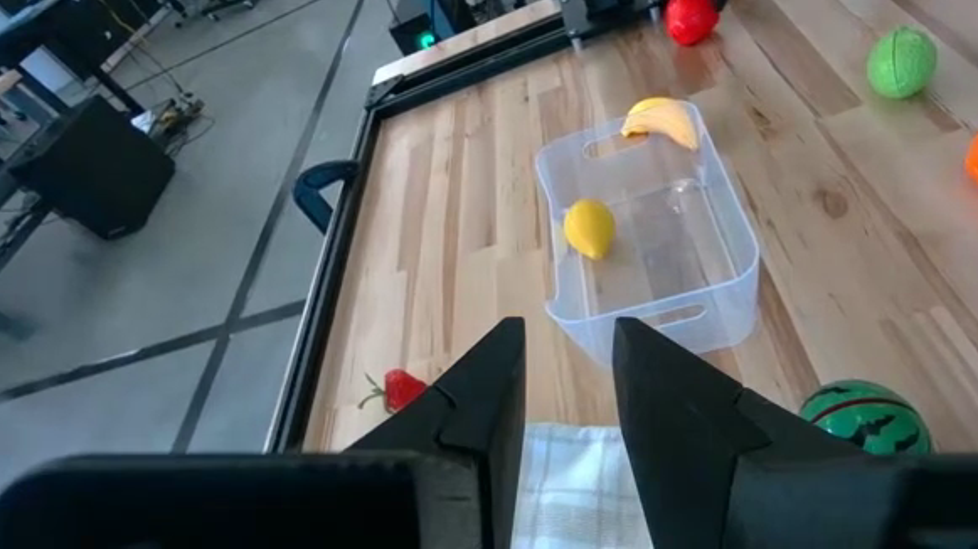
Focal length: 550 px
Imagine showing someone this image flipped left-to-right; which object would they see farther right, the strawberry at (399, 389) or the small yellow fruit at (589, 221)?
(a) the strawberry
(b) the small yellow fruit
(a) the strawberry
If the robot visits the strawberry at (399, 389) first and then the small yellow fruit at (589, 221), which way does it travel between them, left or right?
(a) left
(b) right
(b) right
